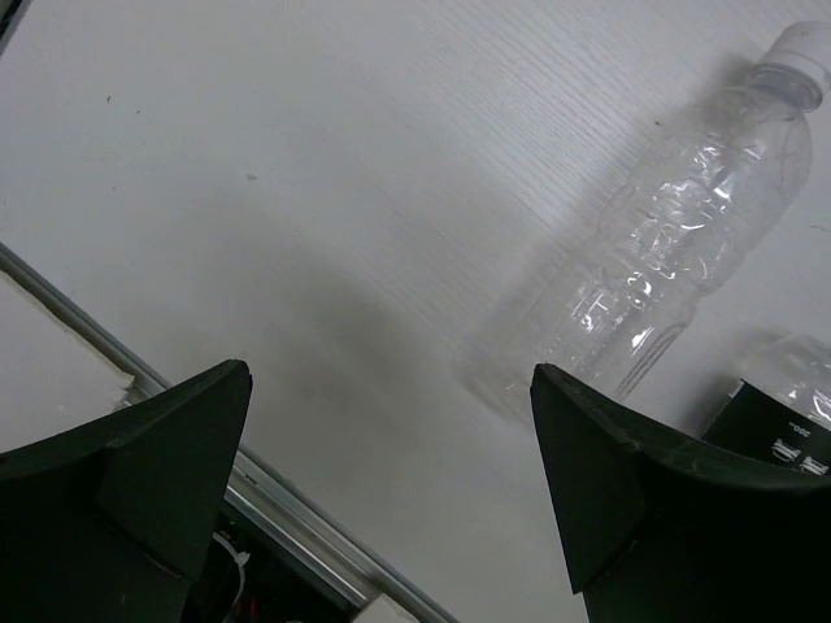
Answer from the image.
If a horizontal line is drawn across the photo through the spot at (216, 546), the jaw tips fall above it.
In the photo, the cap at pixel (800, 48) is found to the right of the gripper.
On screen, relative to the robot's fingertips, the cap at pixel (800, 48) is higher.
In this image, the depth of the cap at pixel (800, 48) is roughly 24.0 cm.
